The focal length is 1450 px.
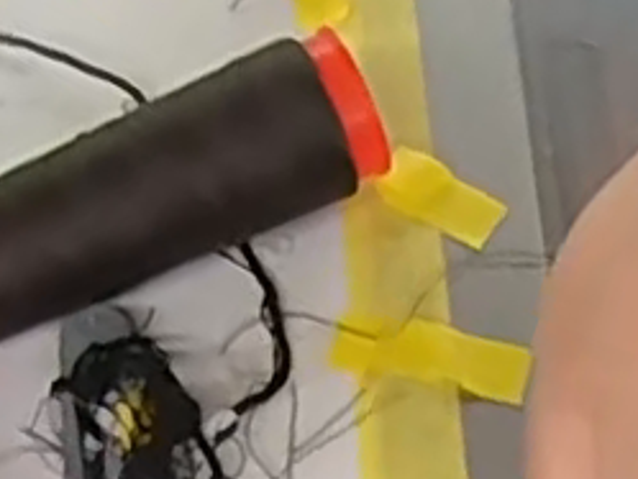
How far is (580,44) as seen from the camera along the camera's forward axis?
0.39 metres

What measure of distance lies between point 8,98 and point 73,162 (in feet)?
0.20

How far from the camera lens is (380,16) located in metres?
0.40

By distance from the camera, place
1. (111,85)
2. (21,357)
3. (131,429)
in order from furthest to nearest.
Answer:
(111,85)
(21,357)
(131,429)

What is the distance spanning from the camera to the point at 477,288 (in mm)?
352

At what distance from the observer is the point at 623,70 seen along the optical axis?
38.5cm

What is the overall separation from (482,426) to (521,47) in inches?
4.37

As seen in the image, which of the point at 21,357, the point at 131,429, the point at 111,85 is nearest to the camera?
the point at 131,429

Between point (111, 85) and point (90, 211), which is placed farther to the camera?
point (111, 85)

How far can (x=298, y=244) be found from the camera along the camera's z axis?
36.4 centimetres

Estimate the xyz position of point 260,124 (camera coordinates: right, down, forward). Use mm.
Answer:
(-14, -27, 338)

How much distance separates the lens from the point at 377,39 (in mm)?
391

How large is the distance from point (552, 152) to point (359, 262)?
5.9 cm

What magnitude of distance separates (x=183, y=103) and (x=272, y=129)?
0.02 metres

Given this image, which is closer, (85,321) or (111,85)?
(85,321)

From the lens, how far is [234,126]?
1.110 ft

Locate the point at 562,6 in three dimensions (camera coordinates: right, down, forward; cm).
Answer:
(6.7, -6.4, 40.0)

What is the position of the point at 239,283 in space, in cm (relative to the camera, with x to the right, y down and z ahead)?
(-1.9, 1.1, 35.6)

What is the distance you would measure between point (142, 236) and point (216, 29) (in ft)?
0.29

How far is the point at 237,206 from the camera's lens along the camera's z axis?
1.112ft

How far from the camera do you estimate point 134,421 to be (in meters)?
0.32

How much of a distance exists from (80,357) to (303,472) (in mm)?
59
